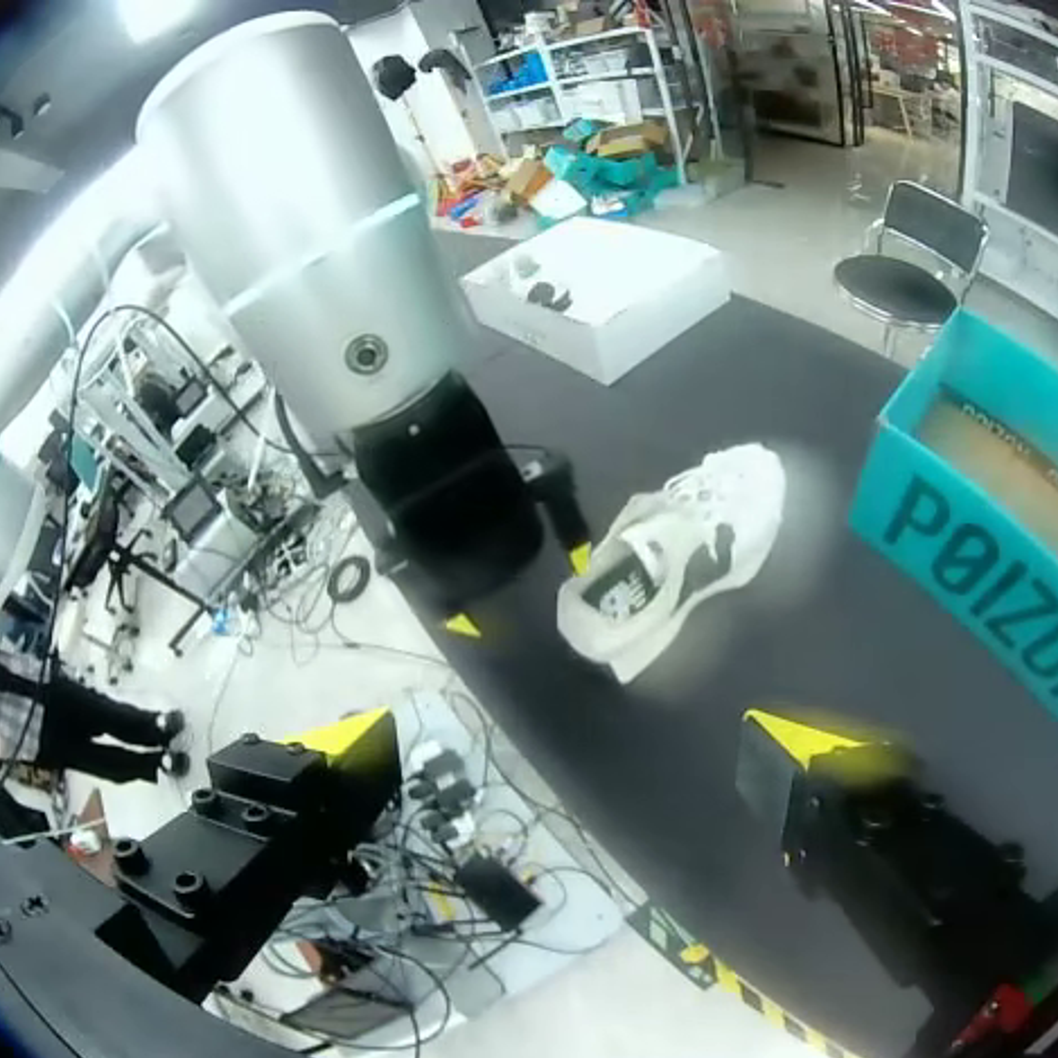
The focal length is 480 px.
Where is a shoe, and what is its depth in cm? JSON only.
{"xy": [680, 549], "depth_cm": 40.4}
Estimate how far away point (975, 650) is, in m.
0.345
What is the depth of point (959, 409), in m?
0.467
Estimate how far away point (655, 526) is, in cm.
40.8
